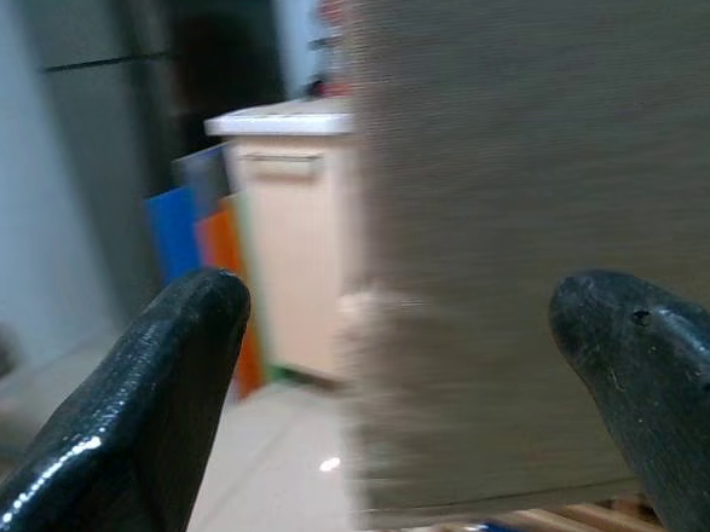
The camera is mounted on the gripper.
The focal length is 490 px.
**The surface at (234, 139) vs the surface at (169, 360): is the first one nearer the camera?**
no

**The surface at (709, 415) vs the surface at (635, 283): is the first one nearer the camera?**
yes

**Checking: how far is the surface at (169, 360) from the surface at (709, 415)? Say it as you would aloud.**
seven centimetres

**camera to the surface at (688, 518) distance pls
Say it as you would aloud.**
seven centimetres

